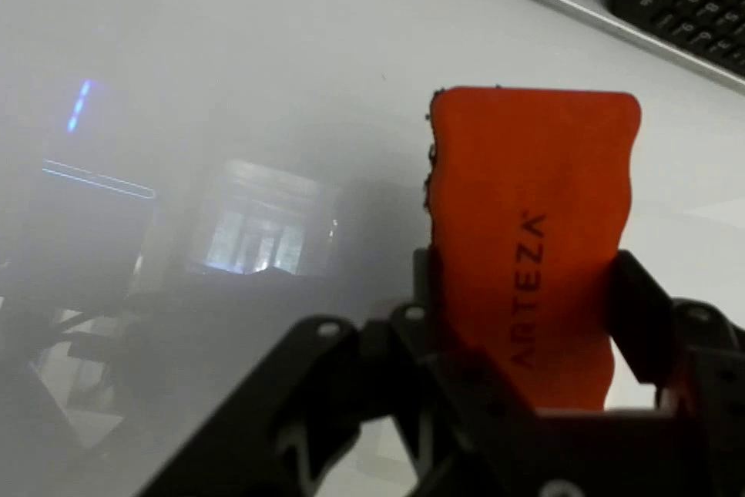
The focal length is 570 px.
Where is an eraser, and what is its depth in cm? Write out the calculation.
Location: (535, 246)
Edges: (431, 244), (616, 252)
Apparent size = √((616 - 431)² + (252 - 244)²) = 185 px
Actual size ≈ 5.0 cm
Depth = focal length · actual size / apparent size = 570 · 5.0 / 185 = 15.4 cm
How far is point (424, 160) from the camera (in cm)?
25.2
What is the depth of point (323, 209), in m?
0.240
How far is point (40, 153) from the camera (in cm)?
21.0
